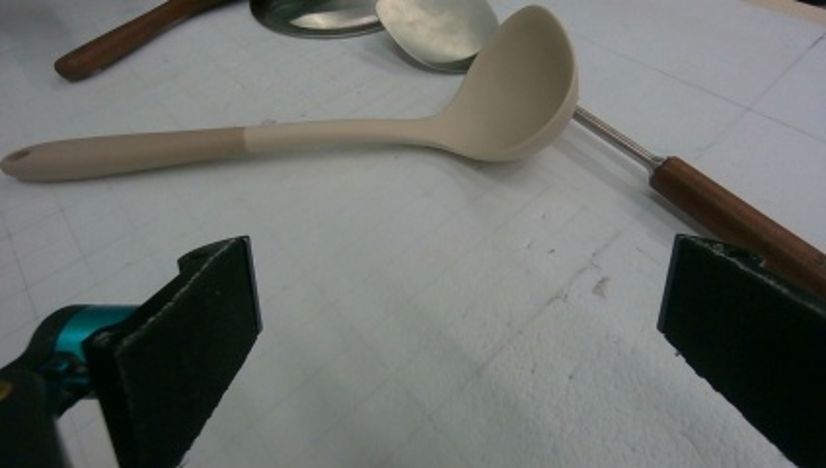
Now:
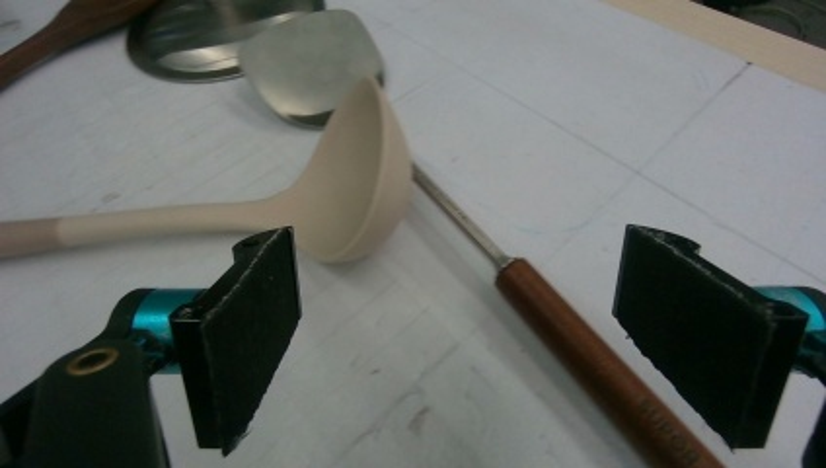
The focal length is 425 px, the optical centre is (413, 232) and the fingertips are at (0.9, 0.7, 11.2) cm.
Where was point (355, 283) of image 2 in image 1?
[515, 186]
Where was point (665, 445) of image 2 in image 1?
out of view
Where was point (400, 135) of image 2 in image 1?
[573, 53]
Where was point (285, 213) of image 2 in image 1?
[442, 131]
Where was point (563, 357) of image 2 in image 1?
[726, 233]
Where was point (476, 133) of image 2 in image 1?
[594, 78]
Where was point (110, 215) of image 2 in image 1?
[289, 125]
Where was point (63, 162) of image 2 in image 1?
[216, 97]
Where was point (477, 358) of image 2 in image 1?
[640, 242]
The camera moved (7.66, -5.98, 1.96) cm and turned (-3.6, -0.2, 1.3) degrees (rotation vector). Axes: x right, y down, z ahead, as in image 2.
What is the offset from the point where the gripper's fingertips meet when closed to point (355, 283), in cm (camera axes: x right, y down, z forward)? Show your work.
Same point in image 1: (515, 186)
Lens distortion: small
Corrected for the turn = (515, 186) rotated by (3.6, 0.2, -1.3) degrees = (516, 156)
Parallax in x = 516 - 355 = 161 px
Pixels from centre = 516 - 413 = 103 px
Depth = (focal length × move right - pixels from centre × move ahead) / parallax = (425 × 7.66 - 103 × 1.96) / 161 = (3255.5 - 201.88) / 161 = 3053.62 / 161 = 19.0 cm
Right of the camera = (x - centre x) × depth / focal length = (355 - 413) × 19.0 / 425 = -2.6 cm
Down from the camera = (y - centre y) × depth / focal length = (283 - 232) × 19.0 / 425 = 2.3 cm
Offset = (right, down, depth) - fingertips = (-2.6, 2.3, 19.0) - (0.9, 0.7, 11.2) = (-3.5, 1.6, 7.8) cm
If I closed now, would that point be between the fingertips? no
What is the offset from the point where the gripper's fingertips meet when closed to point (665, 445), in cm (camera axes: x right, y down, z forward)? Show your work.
Same point in image 1: out of view, so can't triangulate
Depth by eye ≈ 13.6 cm
Right of the camera ≈ 8.2 cm
Down from the camera ≈ 6.9 cm
Offset = (right, down, depth) - fingertips = (8.2, 6.9, 13.6) - (0.9, 0.7, 11.2) = (7.3, 6.2, 2.4) cm
If I closed now, would that point be between the fingertips? no
